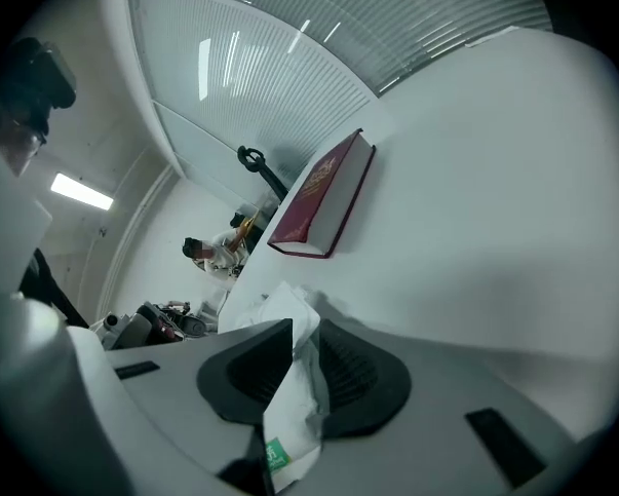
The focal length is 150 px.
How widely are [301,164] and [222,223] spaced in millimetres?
2679

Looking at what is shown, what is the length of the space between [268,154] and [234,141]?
329mm

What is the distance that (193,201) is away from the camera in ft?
8.871

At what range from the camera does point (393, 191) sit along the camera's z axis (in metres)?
0.153

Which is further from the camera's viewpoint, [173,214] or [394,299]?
[173,214]

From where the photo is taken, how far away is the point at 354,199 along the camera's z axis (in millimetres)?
205

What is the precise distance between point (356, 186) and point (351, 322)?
0.583ft

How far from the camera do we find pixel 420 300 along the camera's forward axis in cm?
8.5

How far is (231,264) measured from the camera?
1.457 m

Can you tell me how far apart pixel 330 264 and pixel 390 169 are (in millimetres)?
144

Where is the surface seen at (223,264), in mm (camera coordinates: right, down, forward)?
(-849, 164, 1416)

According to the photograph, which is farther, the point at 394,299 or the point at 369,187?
the point at 369,187

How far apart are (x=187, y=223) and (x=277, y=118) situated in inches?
120.55

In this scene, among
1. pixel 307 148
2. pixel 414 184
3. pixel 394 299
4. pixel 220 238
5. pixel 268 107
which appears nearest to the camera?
pixel 394 299

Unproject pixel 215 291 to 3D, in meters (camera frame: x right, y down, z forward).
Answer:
(-2.031, 0.937, 2.998)

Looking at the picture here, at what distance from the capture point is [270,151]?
1.009m

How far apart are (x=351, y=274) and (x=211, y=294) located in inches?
144.55

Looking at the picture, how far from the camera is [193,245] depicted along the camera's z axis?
1.156m

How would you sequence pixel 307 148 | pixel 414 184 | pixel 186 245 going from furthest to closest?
pixel 186 245 → pixel 307 148 → pixel 414 184

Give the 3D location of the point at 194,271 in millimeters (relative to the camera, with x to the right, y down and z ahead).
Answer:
(-2395, 502, 2802)

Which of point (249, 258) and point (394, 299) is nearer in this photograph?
point (394, 299)

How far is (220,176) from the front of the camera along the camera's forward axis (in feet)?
5.830

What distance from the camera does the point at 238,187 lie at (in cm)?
187.5
